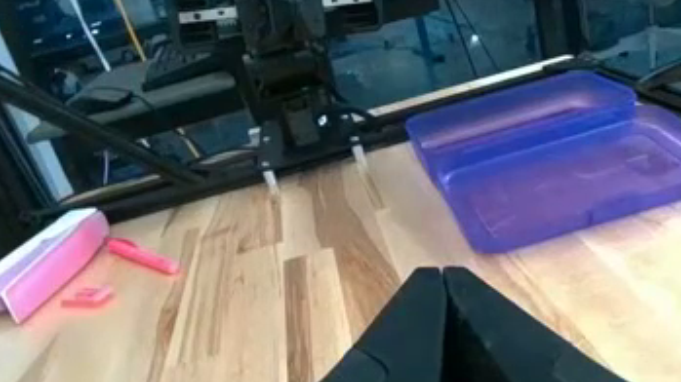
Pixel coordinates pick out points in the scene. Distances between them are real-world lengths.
[request] From the spot at pixel x=51, y=293, how far is the spot at pixel x=650, y=338? Reply in plain English.
[reply] In the real scene, the spot at pixel x=51, y=293 and the spot at pixel x=650, y=338 are separated by 52 cm, point to point.
[request] From the spot at pixel x=258, y=162, how far is the spot at pixel x=654, y=186? Reply in plain English.
[reply] In the real scene, the spot at pixel x=258, y=162 and the spot at pixel x=654, y=186 are separated by 44 cm, point to point.
[request] From the spot at pixel x=61, y=18, how far is the spot at pixel x=36, y=8? Reply in plain English.
[reply] In the real scene, the spot at pixel x=61, y=18 and the spot at pixel x=36, y=8 are separated by 14 cm, point to point.
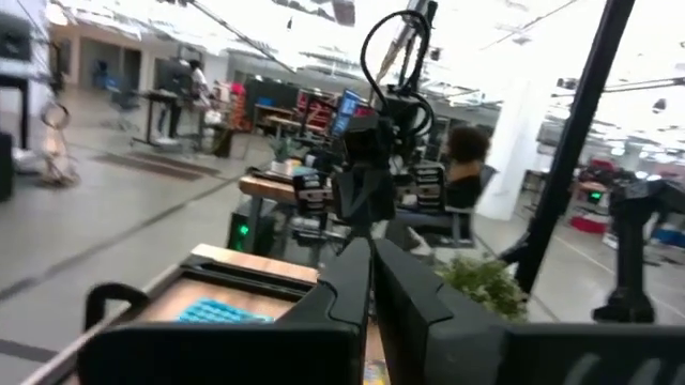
[request] From the spot at pixel x=24, y=61, how far is the spot at pixel x=18, y=55? Reply in plain English.
[reply] In the real scene, the spot at pixel x=24, y=61 and the spot at pixel x=18, y=55 are separated by 6 cm, point to point.
[request] From the spot at pixel x=624, y=266, how far is the spot at pixel x=497, y=304? Reply in plain English.
[reply] In the real scene, the spot at pixel x=624, y=266 and the spot at pixel x=497, y=304 are separated by 39 cm, point to point.
[request] From the spot at pixel x=124, y=199, how far is the spot at pixel x=72, y=366? Reply in plain English.
[reply] In the real scene, the spot at pixel x=124, y=199 and the spot at pixel x=72, y=366 are separated by 351 cm, point to point.
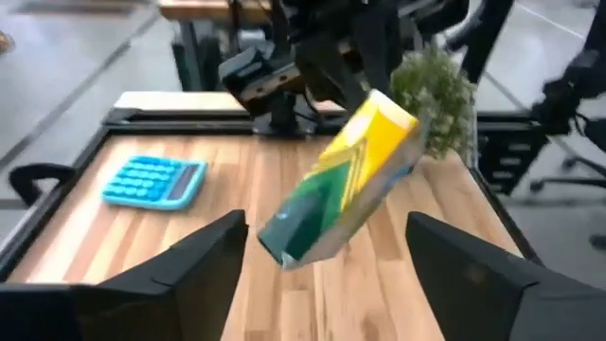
[request] From the spot at pixel x=310, y=277, how far is the spot at pixel x=265, y=133? Reply in plain English.
[reply] In the real scene, the spot at pixel x=310, y=277 and the spot at pixel x=265, y=133 are separated by 33 cm, point to point.
[request] From the spot at pixel x=493, y=191, how far is the spot at pixel x=477, y=175? Reply in plain English.
[reply] In the real scene, the spot at pixel x=493, y=191 and the spot at pixel x=477, y=175 are separated by 4 cm, point to point.
[request] From the spot at pixel x=531, y=21, how far is the spot at pixel x=166, y=86? Reply in plain English.
[reply] In the real scene, the spot at pixel x=531, y=21 and the spot at pixel x=166, y=86 are separated by 480 cm, point to point.
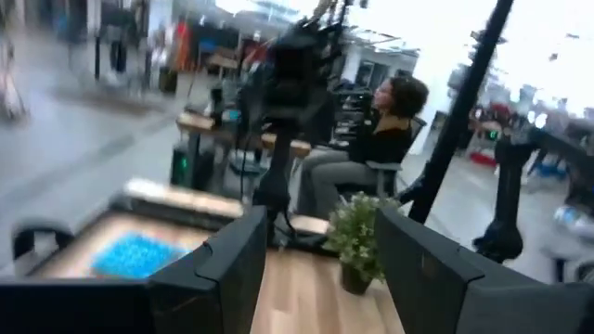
[request] From the spot at pixel x=22, y=185, how far is the spot at pixel x=456, y=134? Reply in plain English.
[reply] In the real scene, the spot at pixel x=22, y=185 and the spot at pixel x=456, y=134 are separated by 284 cm, point to point.
[request] From the spot at pixel x=128, y=178, how far is the spot at pixel x=435, y=302? Reply in plain English.
[reply] In the real scene, the spot at pixel x=128, y=178 and the spot at pixel x=435, y=302 are separated by 301 cm, point to point.
[request] From the spot at pixel x=483, y=313, how far is the spot at pixel x=96, y=245? Reply in plain English.
[reply] In the real scene, the spot at pixel x=483, y=313 and the spot at pixel x=96, y=245 are separated by 72 cm, point to point.
